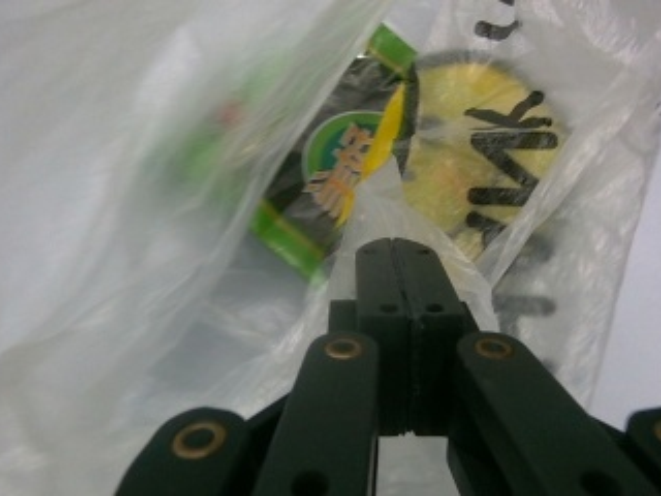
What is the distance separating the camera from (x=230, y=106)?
19.4 centimetres

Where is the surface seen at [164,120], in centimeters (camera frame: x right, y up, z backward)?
(-7.0, 5.4, -19.3)

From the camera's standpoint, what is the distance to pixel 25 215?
0.174 m

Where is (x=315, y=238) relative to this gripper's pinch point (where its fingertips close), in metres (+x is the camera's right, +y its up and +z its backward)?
(-0.020, 0.011, -0.046)

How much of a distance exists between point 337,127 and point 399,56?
0.042 metres

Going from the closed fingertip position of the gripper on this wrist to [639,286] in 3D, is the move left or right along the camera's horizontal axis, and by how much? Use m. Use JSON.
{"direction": "right", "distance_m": 0.118}

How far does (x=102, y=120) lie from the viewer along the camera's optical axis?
190 mm

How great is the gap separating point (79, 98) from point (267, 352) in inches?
5.26

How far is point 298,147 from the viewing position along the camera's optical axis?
0.549 feet

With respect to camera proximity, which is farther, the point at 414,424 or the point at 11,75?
the point at 11,75

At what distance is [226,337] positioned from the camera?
0.560ft

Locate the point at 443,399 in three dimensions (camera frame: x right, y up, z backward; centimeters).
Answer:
(2.0, -2.7, -7.7)

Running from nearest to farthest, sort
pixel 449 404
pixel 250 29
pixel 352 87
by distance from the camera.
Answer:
pixel 449 404 → pixel 352 87 → pixel 250 29

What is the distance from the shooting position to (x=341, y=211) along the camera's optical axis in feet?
0.531

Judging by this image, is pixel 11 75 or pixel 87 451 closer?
pixel 87 451

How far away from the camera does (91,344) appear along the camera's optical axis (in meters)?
0.163

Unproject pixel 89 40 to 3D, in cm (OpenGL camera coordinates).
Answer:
(-10.7, 9.3, -20.3)

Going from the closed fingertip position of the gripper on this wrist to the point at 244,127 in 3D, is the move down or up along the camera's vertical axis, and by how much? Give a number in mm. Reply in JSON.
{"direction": "up", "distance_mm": 58}

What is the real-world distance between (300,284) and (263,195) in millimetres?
37

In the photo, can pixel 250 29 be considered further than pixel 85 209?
Yes

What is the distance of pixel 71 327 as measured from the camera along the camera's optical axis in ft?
0.536

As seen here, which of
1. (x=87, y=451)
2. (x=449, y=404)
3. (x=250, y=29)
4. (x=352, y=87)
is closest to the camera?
(x=449, y=404)

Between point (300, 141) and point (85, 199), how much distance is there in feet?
0.287

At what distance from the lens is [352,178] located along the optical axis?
16.4cm

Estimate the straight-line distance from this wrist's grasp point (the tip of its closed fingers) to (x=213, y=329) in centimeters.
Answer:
8.5

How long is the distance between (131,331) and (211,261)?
38 mm
